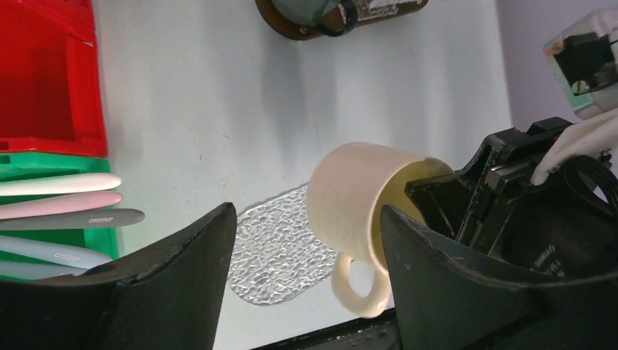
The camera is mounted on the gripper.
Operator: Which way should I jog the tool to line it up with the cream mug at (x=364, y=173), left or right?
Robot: Right, judging by the image.
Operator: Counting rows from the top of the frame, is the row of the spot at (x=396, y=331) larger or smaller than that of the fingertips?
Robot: The row number is larger for the spot at (x=396, y=331).
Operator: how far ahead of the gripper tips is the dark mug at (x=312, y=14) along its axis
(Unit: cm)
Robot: I'd say 29.1 cm.
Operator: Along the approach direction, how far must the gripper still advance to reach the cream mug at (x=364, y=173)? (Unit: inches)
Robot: 2.5 in from the fingertips.
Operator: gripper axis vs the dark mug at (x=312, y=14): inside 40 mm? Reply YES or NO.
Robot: YES.
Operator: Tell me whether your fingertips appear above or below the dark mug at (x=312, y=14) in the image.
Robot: In the image, the fingertips are below the dark mug at (x=312, y=14).
